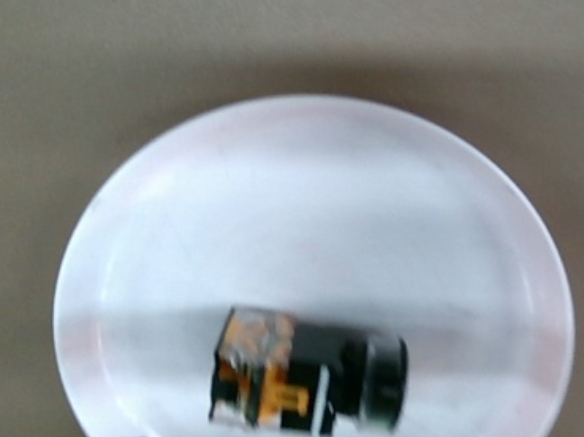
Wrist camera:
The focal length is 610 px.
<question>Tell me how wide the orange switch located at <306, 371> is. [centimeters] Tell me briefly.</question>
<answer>Looks like 3.9 cm.</answer>
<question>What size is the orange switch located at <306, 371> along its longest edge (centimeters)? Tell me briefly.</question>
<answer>Around 6.6 cm long.</answer>
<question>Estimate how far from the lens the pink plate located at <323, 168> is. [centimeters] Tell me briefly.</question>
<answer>Roughly 21.4 cm.</answer>
